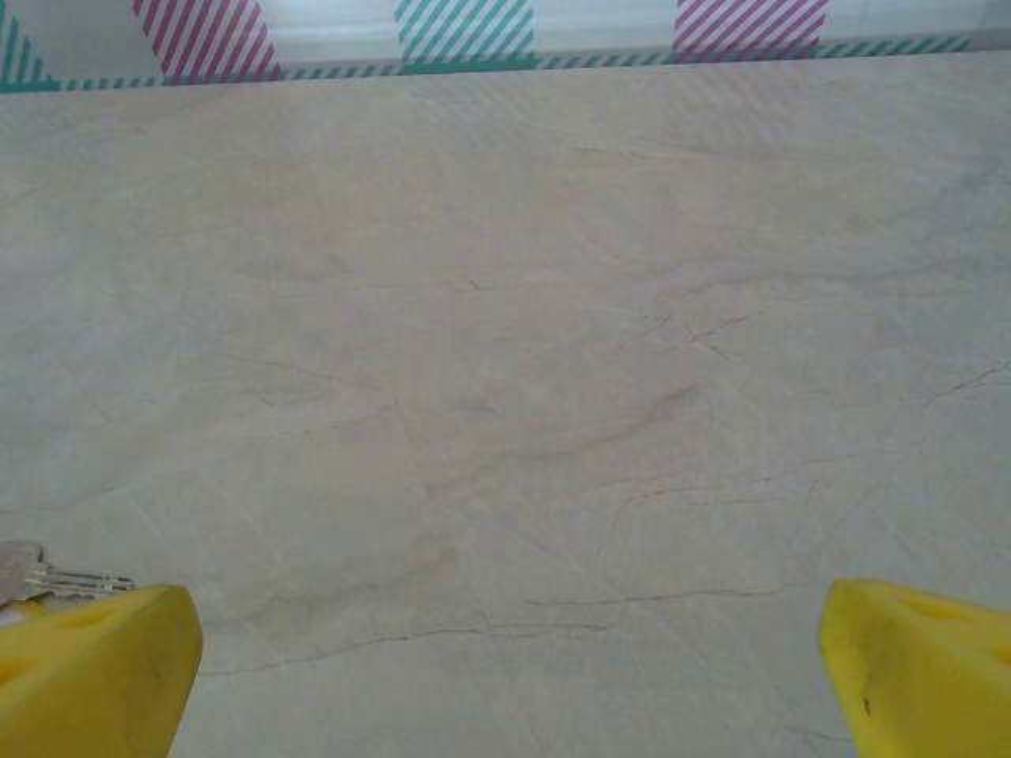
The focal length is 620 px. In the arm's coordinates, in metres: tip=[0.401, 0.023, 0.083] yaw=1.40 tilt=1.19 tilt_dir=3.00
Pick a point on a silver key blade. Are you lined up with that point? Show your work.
Silver key blade: pixel (48, 578)
Spot straight below the gripper: (528, 731)
Gap right in the picture: about -0.141 m
Gap up in the picture: about 0.042 m
Picture right, in the arm's axes = (cos(yaw), sin(yaw)) = (cos(1.40), sin(1.40)) = (0.170, 0.985)
Picture up, in the arm's axes = (-sin(yaw), cos(yaw)) = (-0.985, 0.170)
Move = gap right * picture right + gap up * picture up = -0.141 * (0.170, 0.985) + 0.042 * (-0.985, 0.170) = (-0.065, -0.132) m
Goal = tip + move = (0.401, 0.023) + (-0.065, -0.132) = (0.336, -0.109) m
Length of the move = sqrt((-0.065)^2 + (-0.132)^2) = 0.147 m
Lined up (within 0.02 m)? 0.147 >= 0.02, so no
